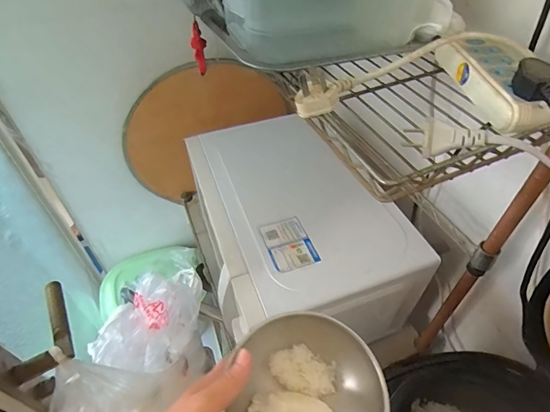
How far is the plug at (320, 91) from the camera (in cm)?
30.7
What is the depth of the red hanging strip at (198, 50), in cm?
72.0
